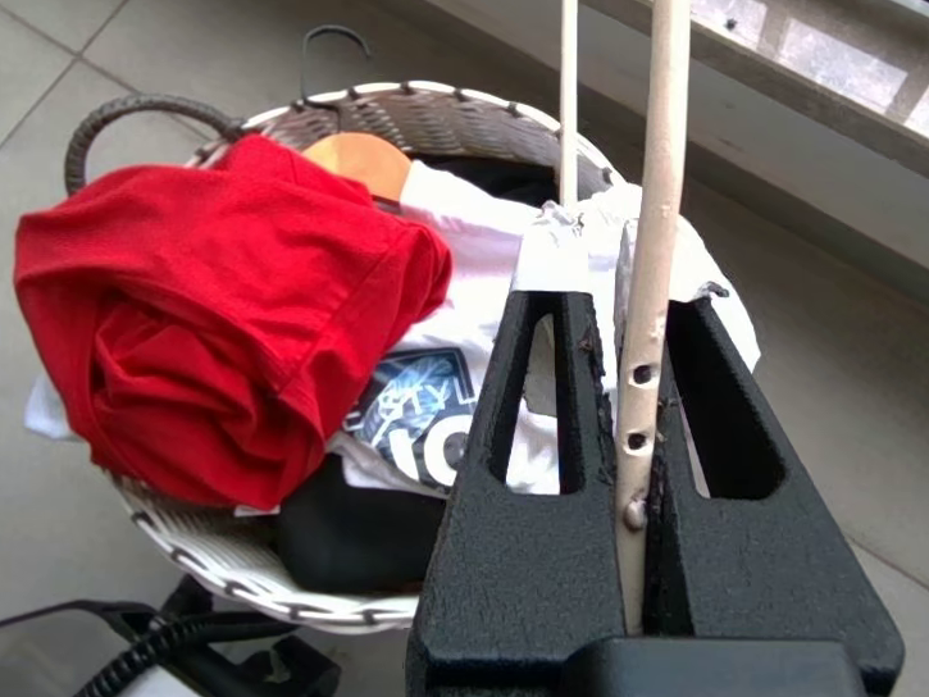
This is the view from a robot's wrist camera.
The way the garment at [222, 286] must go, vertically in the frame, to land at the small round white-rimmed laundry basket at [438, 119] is up.
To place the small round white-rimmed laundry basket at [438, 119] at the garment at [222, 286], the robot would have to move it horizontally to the left in the image.
